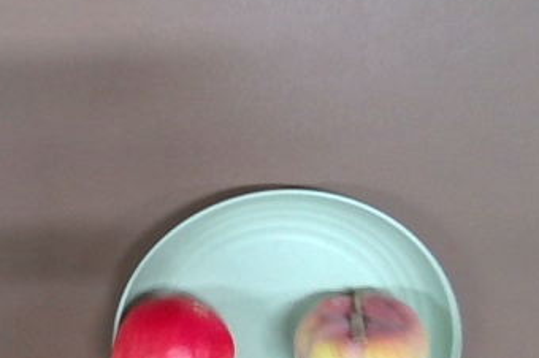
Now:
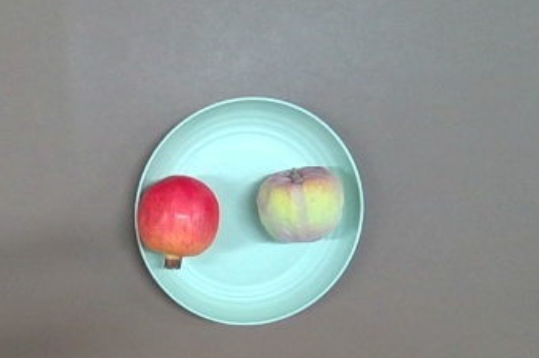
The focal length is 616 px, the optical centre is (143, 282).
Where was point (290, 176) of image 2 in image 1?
[349, 318]
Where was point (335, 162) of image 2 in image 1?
[422, 285]
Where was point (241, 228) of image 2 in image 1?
[268, 357]
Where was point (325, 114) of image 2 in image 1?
[419, 214]
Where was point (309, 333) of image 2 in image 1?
out of view
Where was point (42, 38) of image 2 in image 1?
out of view
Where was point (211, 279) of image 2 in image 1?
out of view
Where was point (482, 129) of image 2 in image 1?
out of view
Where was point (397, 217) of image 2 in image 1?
out of view
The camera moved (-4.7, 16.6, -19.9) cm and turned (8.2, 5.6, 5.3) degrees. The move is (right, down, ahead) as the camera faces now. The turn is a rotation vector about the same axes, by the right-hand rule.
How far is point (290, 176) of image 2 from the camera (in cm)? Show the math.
Same point in image 1: (349, 318)
Lens distortion: small
Without the rotation = (349, 318) rotated by (-8.2, -5.6, -5.3) degrees = (293, 389)
Shift in y = 389 - 176 = 213 px
Pixels from centre = 389 - 282 = 107 px
Depth = (focal length · move down - pixels from centre · move ahead) / shift = (616 · 16.6 - 107 · (-19.9)) / 213 = (10225.6 - (-2129.3)) / 213 = 12354.9 / 213 = 58.0 cm
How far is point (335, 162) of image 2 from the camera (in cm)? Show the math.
Same point in image 1: (422, 285)
Lens distortion: small
Without the rotation = (422, 285) rotated by (-8.2, -5.6, -5.3) degrees = (357, 350)
Shift in y = 350 - 162 = 188 px
Pixels from centre = 350 - 282 = 68 px
Depth = (focal length · move down - pixels from centre · move ahead) / shift = (616 · 16.6 - 68 · (-19.9)) / 188 = (10225.6 - (-1353.2)) / 188 = 11578.8 / 188 = 61.6 cm
